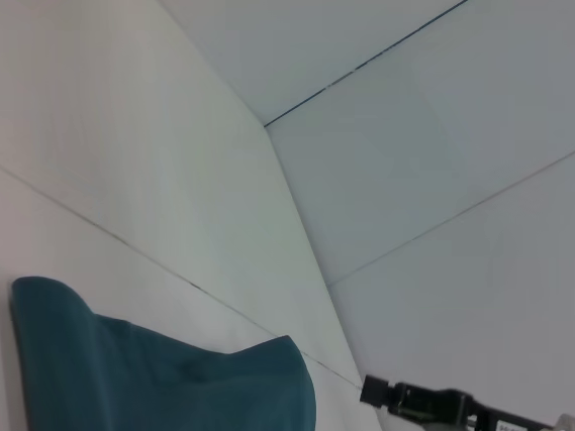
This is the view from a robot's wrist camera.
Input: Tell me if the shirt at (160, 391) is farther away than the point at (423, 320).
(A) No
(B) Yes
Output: A
